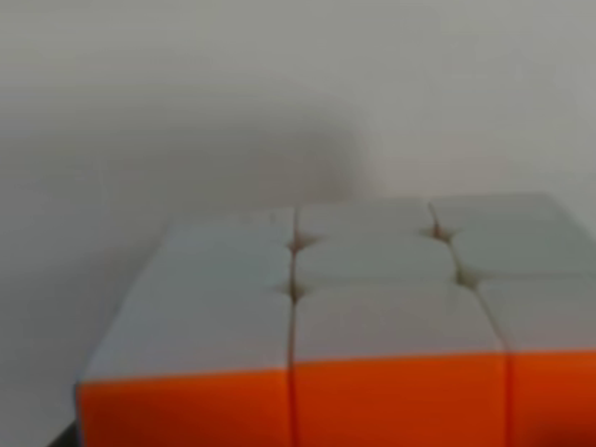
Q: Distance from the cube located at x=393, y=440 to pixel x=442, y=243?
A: Around 0.035 metres
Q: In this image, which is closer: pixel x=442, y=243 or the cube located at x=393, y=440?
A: The cube located at x=393, y=440
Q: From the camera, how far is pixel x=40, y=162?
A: Around 0.172 metres
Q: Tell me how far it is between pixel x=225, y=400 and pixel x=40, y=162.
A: Around 0.112 metres
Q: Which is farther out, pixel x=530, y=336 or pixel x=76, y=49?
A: Pixel x=76, y=49
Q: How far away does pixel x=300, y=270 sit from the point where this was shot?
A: Around 0.096 metres
